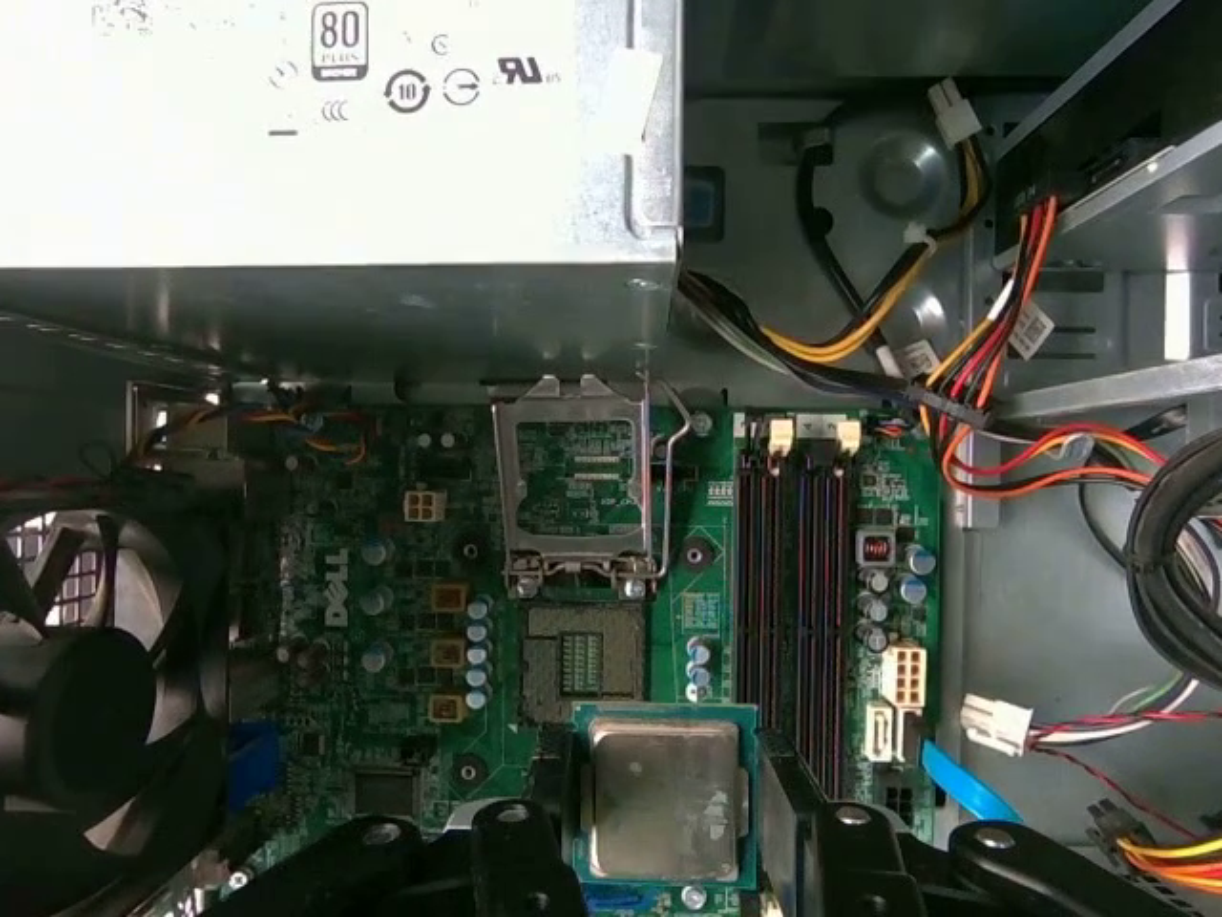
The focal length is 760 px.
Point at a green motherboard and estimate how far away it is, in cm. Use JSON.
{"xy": [426, 673], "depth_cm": 25.3}
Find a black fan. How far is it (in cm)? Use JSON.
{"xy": [111, 698], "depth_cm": 16.4}
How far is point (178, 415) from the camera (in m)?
0.235
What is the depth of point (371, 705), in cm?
25.5
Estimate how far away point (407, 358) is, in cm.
20.8
